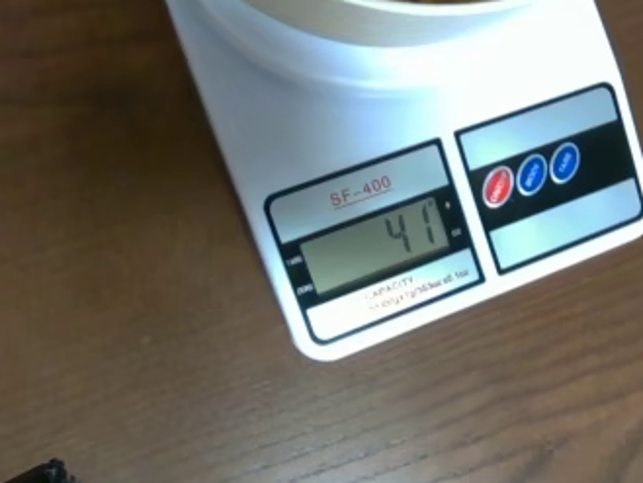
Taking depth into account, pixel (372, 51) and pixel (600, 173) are 0.10m apart.
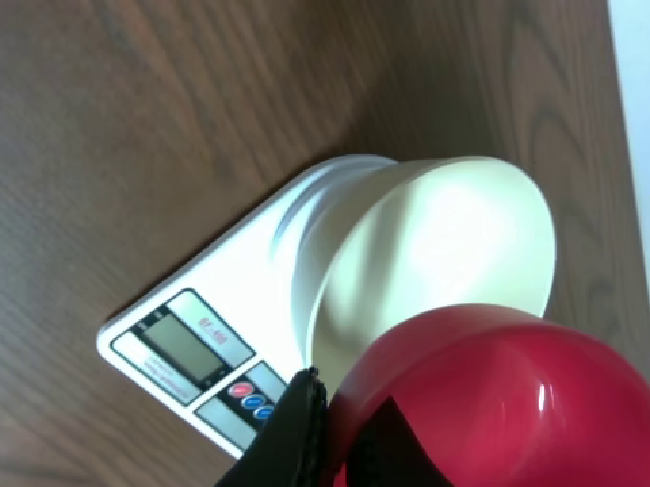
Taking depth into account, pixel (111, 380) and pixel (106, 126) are 0.15m apart.
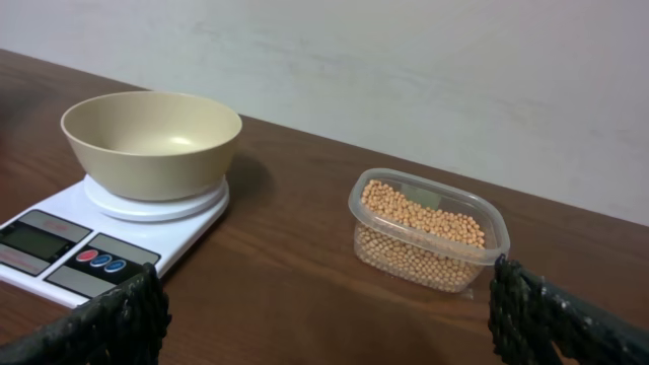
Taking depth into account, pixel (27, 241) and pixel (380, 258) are 0.32m apart.
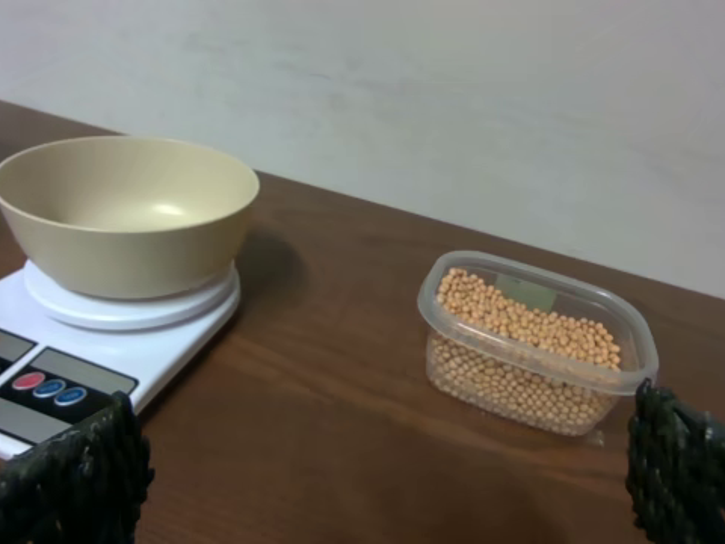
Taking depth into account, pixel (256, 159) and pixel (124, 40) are 0.22m apart.
